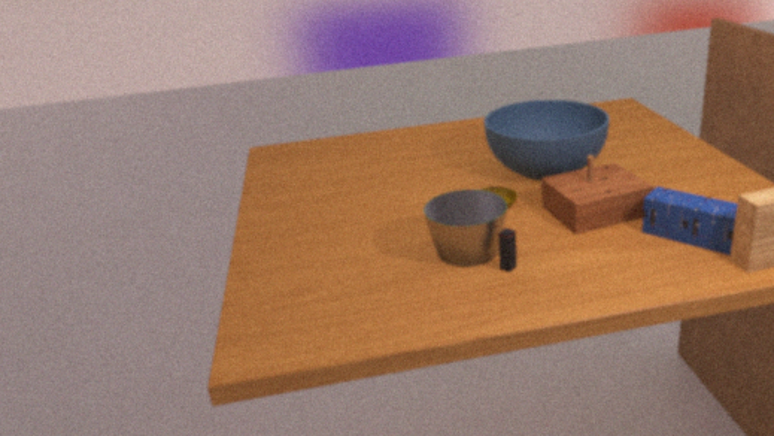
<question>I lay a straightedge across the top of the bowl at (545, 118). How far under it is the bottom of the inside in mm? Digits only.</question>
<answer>99</answer>
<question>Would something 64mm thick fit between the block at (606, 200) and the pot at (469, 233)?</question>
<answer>Yes</answer>
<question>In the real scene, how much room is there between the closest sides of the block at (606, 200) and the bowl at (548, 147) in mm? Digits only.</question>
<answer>27</answer>
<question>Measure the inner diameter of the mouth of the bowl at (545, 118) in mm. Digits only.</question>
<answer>211</answer>
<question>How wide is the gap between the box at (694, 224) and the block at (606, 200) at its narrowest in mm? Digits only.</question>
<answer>15</answer>
